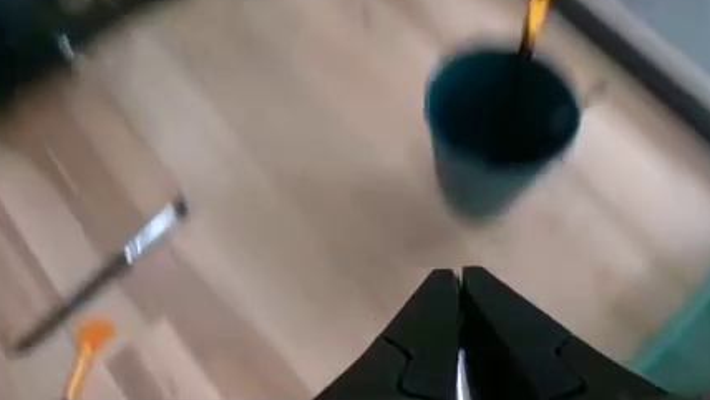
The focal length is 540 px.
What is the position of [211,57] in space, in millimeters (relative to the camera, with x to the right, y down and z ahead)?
(-109, -110, 426)

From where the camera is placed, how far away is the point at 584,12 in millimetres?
400

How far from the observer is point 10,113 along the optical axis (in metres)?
0.420

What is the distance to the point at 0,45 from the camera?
402 millimetres

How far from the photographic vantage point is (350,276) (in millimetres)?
354

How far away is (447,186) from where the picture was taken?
0.329m

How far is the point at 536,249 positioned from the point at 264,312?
183mm

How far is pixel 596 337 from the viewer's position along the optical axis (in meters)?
0.326

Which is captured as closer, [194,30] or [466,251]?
[466,251]

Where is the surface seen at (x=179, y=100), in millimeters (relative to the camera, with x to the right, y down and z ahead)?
(-129, -74, 413)

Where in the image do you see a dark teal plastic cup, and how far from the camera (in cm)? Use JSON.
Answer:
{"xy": [503, 128], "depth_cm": 31.9}

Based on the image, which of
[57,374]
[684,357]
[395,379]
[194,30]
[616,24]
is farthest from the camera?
[194,30]

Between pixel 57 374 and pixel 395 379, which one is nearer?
pixel 395 379

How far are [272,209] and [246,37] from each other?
0.148m

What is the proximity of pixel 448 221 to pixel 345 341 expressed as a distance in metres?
0.104

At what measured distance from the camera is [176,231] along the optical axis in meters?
0.375

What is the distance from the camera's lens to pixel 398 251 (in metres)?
0.358

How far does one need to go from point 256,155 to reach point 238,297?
102 millimetres
